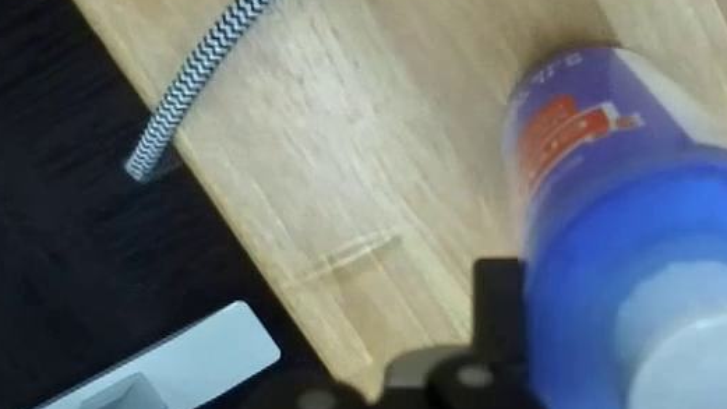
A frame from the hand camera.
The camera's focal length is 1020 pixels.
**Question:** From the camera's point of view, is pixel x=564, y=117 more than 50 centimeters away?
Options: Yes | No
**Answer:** No

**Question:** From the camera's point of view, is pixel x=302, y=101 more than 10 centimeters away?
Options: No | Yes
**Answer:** Yes

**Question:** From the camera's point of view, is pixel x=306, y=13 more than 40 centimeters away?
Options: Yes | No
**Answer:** No

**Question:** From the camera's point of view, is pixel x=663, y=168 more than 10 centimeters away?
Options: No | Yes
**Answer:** Yes

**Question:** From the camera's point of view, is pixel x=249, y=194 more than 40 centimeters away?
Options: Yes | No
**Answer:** No

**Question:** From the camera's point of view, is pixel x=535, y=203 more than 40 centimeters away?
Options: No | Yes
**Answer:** No

